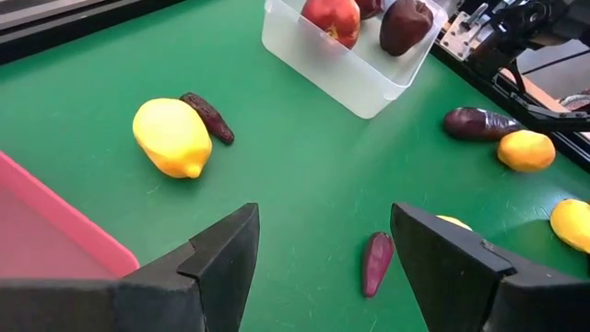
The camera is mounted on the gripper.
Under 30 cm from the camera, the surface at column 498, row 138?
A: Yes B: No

B: No

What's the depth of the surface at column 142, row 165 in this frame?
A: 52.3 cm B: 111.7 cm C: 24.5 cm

C: 24.5 cm

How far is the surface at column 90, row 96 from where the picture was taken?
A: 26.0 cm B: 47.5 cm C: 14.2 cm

A: 26.0 cm

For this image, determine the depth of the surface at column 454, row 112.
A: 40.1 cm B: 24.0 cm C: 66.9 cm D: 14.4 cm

A: 40.1 cm

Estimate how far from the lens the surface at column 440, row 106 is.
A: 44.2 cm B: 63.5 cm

A: 44.2 cm

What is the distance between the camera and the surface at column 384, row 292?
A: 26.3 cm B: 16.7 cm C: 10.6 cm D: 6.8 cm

A: 26.3 cm

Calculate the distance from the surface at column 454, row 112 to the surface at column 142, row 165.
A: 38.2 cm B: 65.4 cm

A: 38.2 cm

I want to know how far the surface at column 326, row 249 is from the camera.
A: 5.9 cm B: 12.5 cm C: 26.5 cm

C: 26.5 cm

